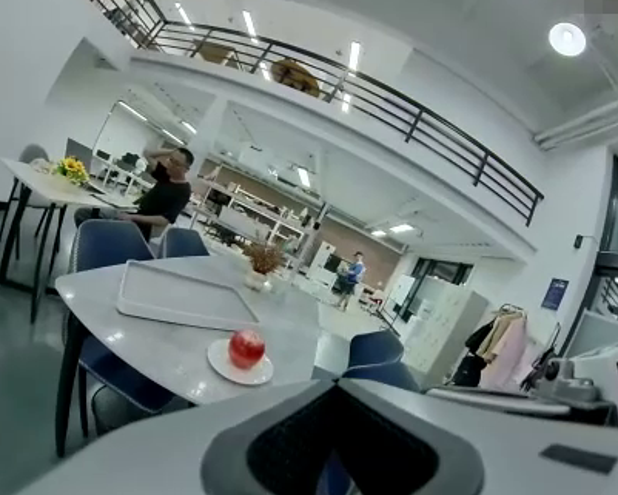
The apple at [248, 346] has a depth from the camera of 0.46 m.
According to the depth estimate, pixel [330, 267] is 5.59 m from the camera.
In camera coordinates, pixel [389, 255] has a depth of 5.73 m.
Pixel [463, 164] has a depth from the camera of 3.15 m.
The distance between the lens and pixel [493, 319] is 2.62 m.
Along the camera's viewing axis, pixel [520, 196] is 3.09 m out.
